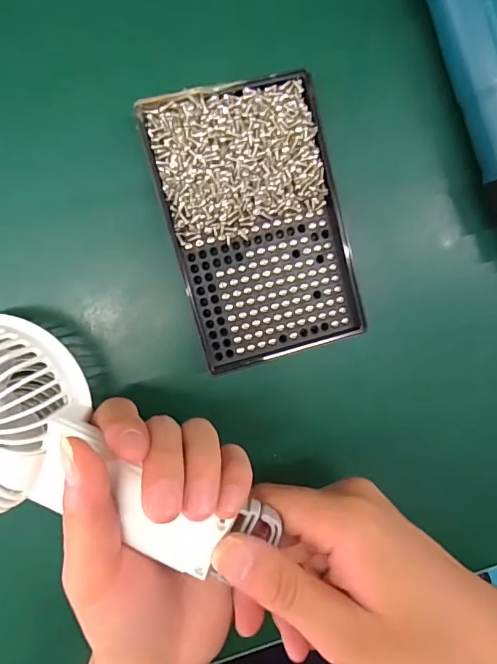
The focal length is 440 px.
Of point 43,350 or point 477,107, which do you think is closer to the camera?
point 43,350

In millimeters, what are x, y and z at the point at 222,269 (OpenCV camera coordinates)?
(-14, -33, 231)

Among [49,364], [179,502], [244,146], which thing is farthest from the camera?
[244,146]

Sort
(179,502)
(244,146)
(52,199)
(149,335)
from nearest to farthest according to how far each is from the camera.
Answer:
(179,502), (244,146), (149,335), (52,199)

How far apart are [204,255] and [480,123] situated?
0.16 metres

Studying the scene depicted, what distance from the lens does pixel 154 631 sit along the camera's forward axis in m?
0.18

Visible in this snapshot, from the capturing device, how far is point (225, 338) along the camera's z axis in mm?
235

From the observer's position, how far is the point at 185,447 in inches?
7.31

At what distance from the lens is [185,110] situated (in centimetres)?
21.6

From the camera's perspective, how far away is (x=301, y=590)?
174 millimetres

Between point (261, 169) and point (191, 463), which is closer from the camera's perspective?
point (191, 463)

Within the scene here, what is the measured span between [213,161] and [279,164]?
3.4cm

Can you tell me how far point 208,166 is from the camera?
216 mm

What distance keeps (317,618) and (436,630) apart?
48mm

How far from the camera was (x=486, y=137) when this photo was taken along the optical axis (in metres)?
0.24

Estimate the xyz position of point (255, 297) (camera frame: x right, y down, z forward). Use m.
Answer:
(0.004, -0.018, 0.235)

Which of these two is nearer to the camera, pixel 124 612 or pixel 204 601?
pixel 124 612

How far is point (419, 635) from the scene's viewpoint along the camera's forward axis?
171 mm

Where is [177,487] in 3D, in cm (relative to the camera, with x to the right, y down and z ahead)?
(-2.8, 6.0, 16.8)

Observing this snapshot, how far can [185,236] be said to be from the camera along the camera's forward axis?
224 mm

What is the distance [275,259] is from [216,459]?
0.11 metres

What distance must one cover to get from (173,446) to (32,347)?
0.08 meters

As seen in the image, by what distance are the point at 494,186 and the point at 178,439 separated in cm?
21.6
